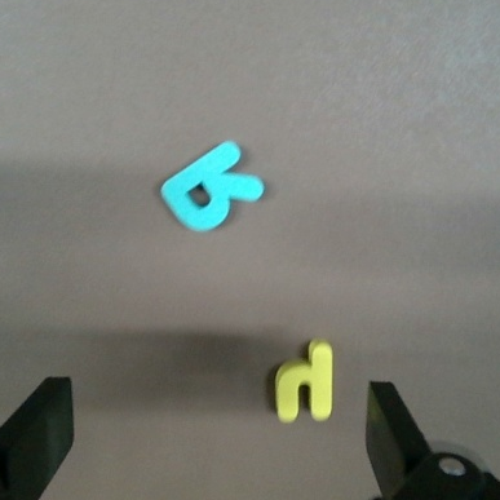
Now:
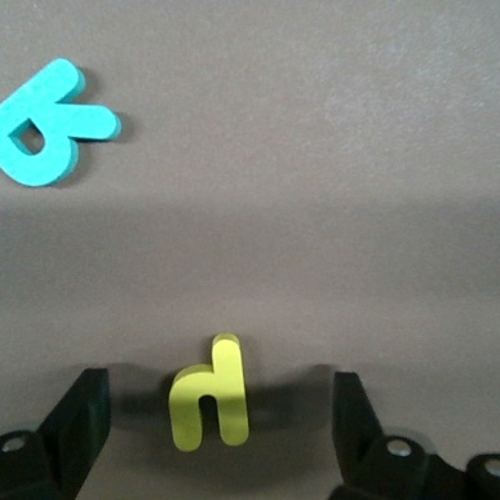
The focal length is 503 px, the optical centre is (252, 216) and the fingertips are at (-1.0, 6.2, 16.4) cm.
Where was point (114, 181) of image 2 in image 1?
[254, 228]
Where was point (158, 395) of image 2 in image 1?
[266, 381]
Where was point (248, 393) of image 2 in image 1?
[334, 384]
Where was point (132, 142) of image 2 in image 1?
[270, 201]
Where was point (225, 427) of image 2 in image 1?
[316, 407]
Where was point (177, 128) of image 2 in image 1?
[303, 193]
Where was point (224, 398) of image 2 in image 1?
[316, 386]
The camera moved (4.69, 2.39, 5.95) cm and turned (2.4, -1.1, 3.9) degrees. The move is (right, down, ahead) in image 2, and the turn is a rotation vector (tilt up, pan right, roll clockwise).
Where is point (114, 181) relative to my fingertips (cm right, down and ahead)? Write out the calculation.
Match in image 1: (254, 228)
Lens distortion: small
Without the rotation = (254, 228) rotated by (-2.4, 1.1, -3.9) degrees = (265, 249)
Shift in x = 265 − 114 = 151 px
Pixels from centre = 265 − 252 = 13 px
Depth = (focal length × move right − pixels from centre × move ahead) / shift = (503 × 4.69 − 13 × 5.95) / 151 = (2359.07 − 77.35) / 151 = 2281.72 / 151 = 15.1 cm
Right of the camera = (x − centre x) × depth / focal length = (114 − 252) × 15.1 / 503 = -4.1 cm
Down from the camera = (y − centre y) × depth / focal length = (181 − 216) × 15.1 / 503 = -1.1 cm
From the fingertips = (right, down, depth) − fingertips = (-4.1, -1.1, 15.1) − (-1.0, 6.2, 16.4) = (-3.1, -7.3, -1.3) cm
Between the fingers? no
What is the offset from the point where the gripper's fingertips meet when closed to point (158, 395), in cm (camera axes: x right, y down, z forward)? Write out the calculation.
Match in image 1: (266, 381)
Lens distortion: small
Without the rotation = (266, 381) rotated by (-2.4, 1.1, -3.9) degrees = (288, 403)
Shift in x = 288 − 158 = 130 px
Pixels from centre = 288 − 252 = 36 px
Depth = (focal length × move right − pixels from centre × move ahead) / shift = (503 × 4.69 − 36 × 5.95) / 130 = (2359.07 − 214.2) / 130 = 2144.87 / 130 = 16.5 cm
Right of the camera = (x − centre x) × depth / focal length = (158 − 252) × 16.5 / 503 = -3.1 cm
Down from the camera = (y − centre y) × depth / focal length = (395 − 216) × 16.5 / 503 = 5.9 cm
From the fingertips = (right, down, depth) − fingertips = (-3.1, 5.9, 16.5) − (-1.0, 6.2, 16.4) = (-2.1, -0.3, 0.1) cm
Between the fingers? maybe
